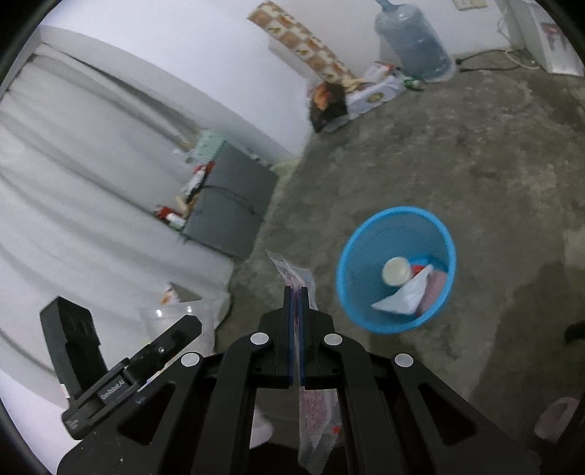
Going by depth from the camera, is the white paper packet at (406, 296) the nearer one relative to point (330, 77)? Yes
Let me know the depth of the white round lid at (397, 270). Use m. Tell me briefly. Close to 0.494 meters.
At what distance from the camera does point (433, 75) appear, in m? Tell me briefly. Roughly 0.692 meters.
